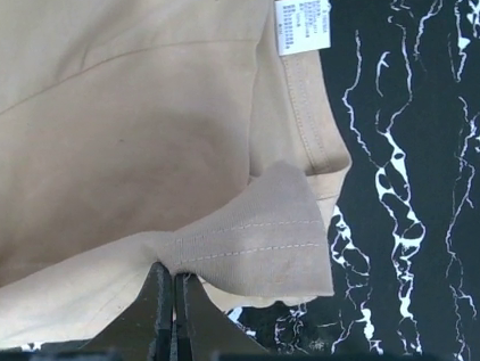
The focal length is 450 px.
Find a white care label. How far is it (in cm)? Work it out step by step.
Position in the image: (301, 17)
Edges: (277, 26), (329, 22)
Size in pixels = √((329 − 277)² + (26 − 22)²) = 52 px
Physical size ≈ 3.1 cm
Depth = focal length × physical size / size in pixels = 450 × 3.1 / 52 = 26.8 cm
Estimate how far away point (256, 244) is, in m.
0.149
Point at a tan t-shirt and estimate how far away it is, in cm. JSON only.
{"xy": [49, 116], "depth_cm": 25.8}
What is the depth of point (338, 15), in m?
0.273
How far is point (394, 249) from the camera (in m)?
0.333
